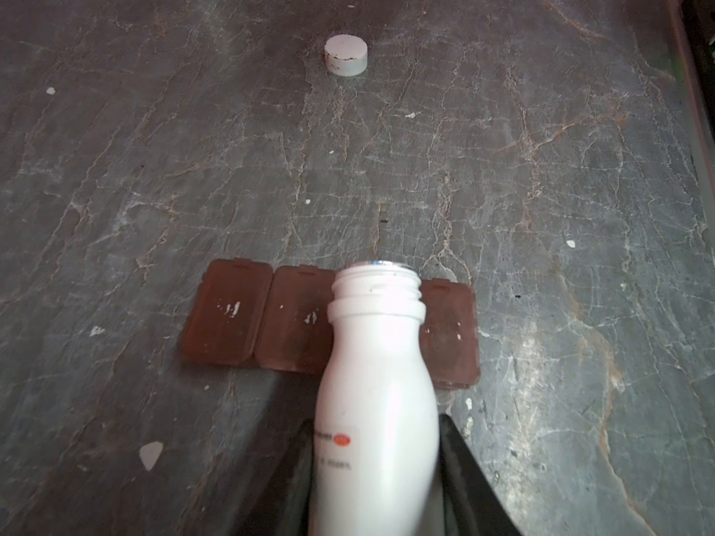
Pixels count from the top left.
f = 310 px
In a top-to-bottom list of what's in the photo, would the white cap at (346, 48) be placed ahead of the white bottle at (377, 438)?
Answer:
Yes
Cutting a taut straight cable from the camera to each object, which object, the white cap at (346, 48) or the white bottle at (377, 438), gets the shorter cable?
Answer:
The white bottle
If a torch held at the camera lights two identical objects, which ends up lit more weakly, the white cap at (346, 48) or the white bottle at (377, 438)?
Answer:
The white cap
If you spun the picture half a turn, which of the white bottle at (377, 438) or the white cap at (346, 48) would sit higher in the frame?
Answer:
The white bottle
